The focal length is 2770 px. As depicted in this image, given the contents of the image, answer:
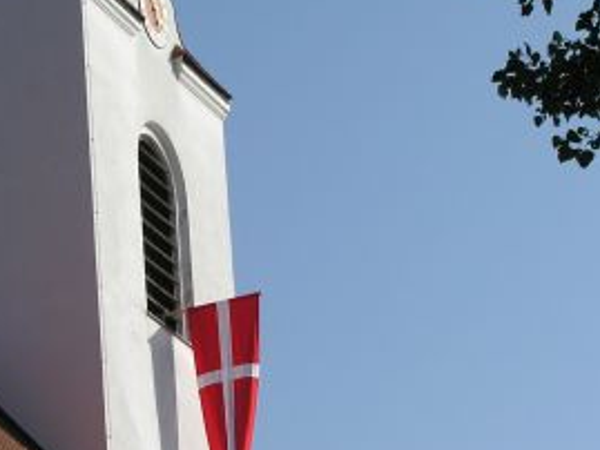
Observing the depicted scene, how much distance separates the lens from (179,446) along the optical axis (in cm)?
2627

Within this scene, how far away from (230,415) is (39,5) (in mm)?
4417

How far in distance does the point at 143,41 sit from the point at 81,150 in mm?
2278

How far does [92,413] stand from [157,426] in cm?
103

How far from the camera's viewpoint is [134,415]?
25.5 m

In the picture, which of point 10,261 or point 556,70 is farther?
point 10,261

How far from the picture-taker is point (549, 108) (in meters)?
13.4

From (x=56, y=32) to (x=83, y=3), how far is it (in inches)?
15.1

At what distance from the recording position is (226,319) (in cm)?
2724

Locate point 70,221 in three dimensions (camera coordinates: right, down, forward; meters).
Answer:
(-2.15, -0.03, 25.91)

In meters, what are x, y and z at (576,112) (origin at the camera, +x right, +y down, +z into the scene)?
(1.33, -0.54, 13.38)

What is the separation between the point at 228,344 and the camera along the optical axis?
27.1 metres

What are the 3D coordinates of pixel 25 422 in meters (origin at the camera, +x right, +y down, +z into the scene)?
(-2.50, 1.80, 25.19)

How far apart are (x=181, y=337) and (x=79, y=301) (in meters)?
1.82

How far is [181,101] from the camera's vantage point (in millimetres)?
28852

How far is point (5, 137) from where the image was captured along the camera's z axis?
2664 cm

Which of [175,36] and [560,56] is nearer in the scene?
[560,56]

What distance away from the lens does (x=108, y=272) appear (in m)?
25.7

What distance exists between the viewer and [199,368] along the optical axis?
27.0 meters

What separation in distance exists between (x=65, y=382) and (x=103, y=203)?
1850 millimetres

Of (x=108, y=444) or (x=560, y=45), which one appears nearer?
(x=560, y=45)
